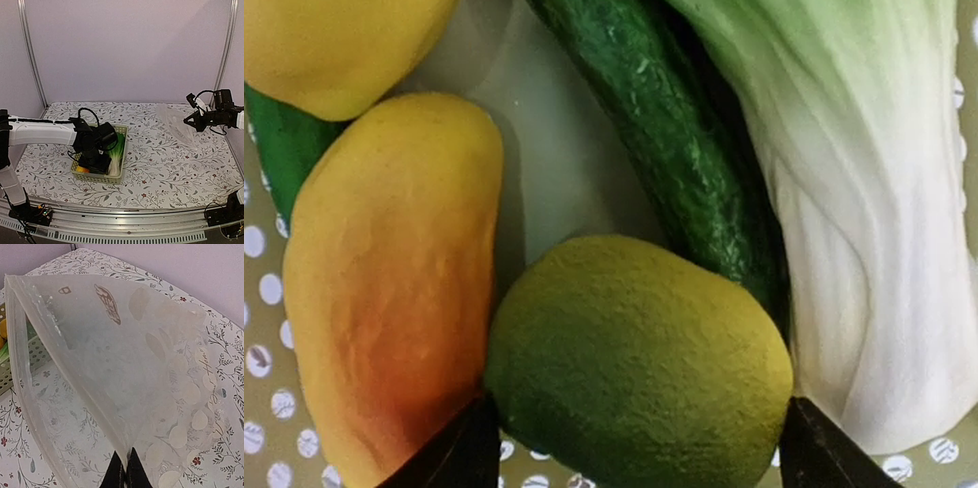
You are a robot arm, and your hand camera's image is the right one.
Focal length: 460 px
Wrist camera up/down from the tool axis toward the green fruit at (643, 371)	up
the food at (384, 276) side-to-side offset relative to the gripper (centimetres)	left 5.0
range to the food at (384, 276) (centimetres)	8.0
